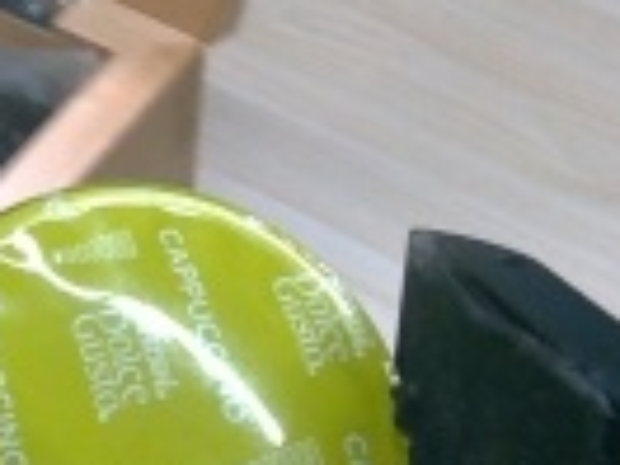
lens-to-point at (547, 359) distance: 3.0 inches.
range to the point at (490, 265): 3.5 inches.
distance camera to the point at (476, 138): 11.4 inches.
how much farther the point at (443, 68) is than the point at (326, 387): 8.4 inches.
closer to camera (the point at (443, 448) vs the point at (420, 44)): The point at (443, 448).
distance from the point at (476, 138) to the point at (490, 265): 8.0 inches.
